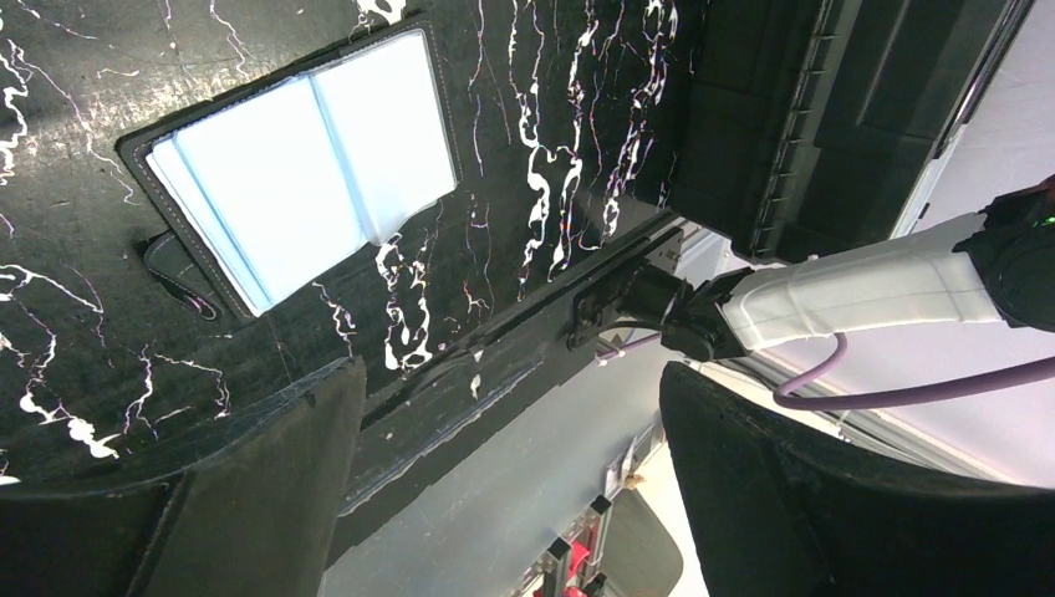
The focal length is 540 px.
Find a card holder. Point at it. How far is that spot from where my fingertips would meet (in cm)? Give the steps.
Where the fingertips would meet: pixel (509, 368), depth ≈ 14.9 cm
Card holder: pixel (288, 173), depth ≈ 25.3 cm
Ahead = object depth - fingertip depth = 25.3 - 14.9 = 10.4 cm
Right of the fingertips ≈ -10.6 cm
Down from the fingertips ≈ -7.9 cm
Distance = √(ahead² + right² + down²) = √(10.4² + (-10.6)² + (-7.9)²) = 16.8 cm
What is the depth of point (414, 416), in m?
0.43
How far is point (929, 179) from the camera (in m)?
0.46
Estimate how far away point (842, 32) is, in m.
0.39
